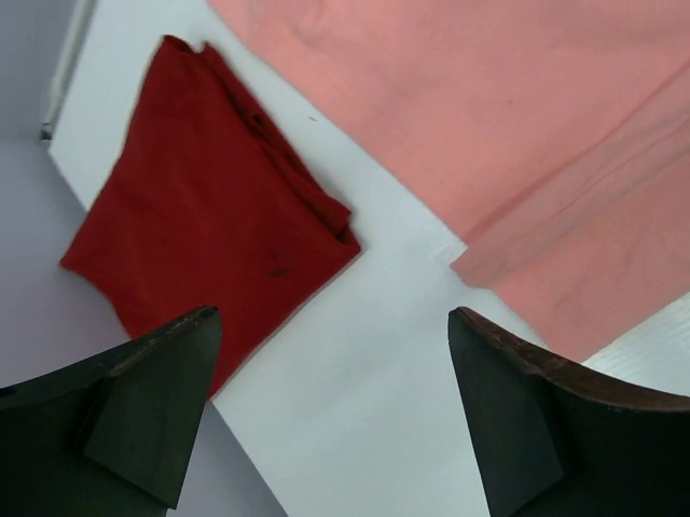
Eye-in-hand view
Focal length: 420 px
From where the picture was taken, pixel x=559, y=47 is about 207 millimeters away.
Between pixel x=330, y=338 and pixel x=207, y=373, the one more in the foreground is pixel x=207, y=373.
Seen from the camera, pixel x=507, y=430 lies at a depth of 93 millimeters.
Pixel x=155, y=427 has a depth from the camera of 102 millimeters.
